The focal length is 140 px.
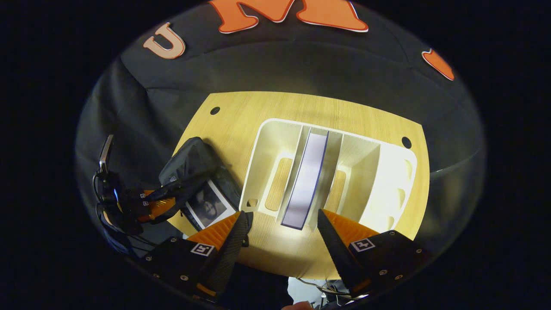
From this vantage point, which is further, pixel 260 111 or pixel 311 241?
pixel 260 111

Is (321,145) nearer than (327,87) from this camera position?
Yes

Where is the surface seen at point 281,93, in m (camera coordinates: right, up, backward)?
(0.018, 0.325, -0.545)

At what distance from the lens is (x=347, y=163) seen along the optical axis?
361mm

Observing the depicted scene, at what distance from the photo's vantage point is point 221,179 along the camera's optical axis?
1.326ft

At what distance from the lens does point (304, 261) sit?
29.9 centimetres

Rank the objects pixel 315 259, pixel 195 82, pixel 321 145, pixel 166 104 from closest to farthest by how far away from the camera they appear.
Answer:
pixel 321 145
pixel 315 259
pixel 195 82
pixel 166 104

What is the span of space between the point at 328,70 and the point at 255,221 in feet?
1.827

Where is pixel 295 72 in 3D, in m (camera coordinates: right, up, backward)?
(0.058, 0.319, -0.364)

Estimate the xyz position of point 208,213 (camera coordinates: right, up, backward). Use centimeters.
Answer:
(-22.3, -19.9, -38.2)

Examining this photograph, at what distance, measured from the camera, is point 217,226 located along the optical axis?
104 millimetres

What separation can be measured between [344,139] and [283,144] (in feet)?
0.557

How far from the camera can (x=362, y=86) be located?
1.050 feet

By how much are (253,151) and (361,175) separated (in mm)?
257

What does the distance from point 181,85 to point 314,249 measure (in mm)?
1015

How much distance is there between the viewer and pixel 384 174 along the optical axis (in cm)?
21.0

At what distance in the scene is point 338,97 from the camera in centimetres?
44.5

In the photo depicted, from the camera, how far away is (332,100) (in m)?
0.480

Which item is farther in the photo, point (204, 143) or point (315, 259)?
point (204, 143)

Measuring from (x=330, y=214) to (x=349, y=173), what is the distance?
29.8 centimetres

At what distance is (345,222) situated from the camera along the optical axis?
103 mm

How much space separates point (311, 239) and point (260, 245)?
0.154 meters

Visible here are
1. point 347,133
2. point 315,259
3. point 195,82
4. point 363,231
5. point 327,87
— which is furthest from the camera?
point 195,82
